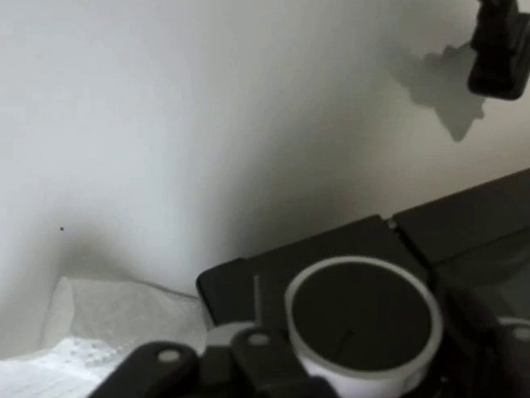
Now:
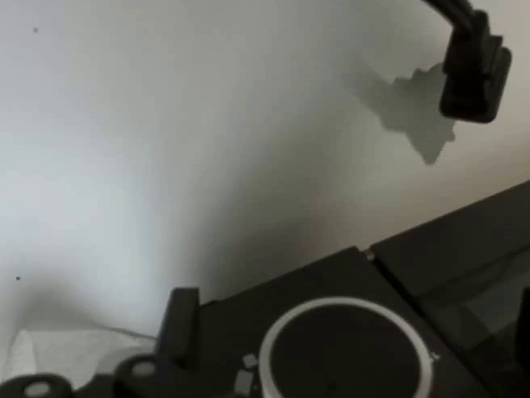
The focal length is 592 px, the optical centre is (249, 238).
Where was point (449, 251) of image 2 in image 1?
[469, 222]
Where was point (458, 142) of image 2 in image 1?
[487, 121]
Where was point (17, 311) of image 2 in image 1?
[59, 259]
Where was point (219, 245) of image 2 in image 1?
[248, 208]
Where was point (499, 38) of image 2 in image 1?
[527, 16]
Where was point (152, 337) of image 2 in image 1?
[184, 295]
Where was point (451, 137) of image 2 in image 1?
[480, 114]
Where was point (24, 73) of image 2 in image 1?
[76, 36]
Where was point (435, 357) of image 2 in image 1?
[446, 314]
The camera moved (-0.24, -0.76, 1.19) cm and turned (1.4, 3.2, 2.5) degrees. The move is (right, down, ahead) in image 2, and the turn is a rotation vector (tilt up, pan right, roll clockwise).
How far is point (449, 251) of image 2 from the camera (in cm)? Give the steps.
Same point in image 1: (469, 222)
Lens distortion: small
Corrected for the turn = (469, 222) rotated by (-1.4, -3.2, -2.5) degrees = (431, 228)
Disparity in y = 228 - 251 = -23 px
Pixels from centre = 228 - 238 = -10 px
Depth = (focal length * move down - pixels from centre * move ahead) / disparity = (592 * (-0.76) - (-10) * 1.19) / (-23) = (-449.92 - (-11.9)) / (-23) = -438.02 / (-23) = 19.0 cm
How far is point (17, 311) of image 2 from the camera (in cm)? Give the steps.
Same point in image 1: (59, 259)
Lens distortion: small
Corrected for the turn = (59, 259) rotated by (-1.4, -3.2, -2.5) degrees = (23, 283)
Disparity in y = 283 - 311 = -28 px
Pixels from centre = 283 - 238 = 45 px
Depth = (focal length * move down - pixels from centre * move ahead) / disparity = (592 * (-0.76) - 45 * 1.19) / (-28) = (-449.92 - 53.55) / (-28) = -503.47 / (-28) = 18.0 cm
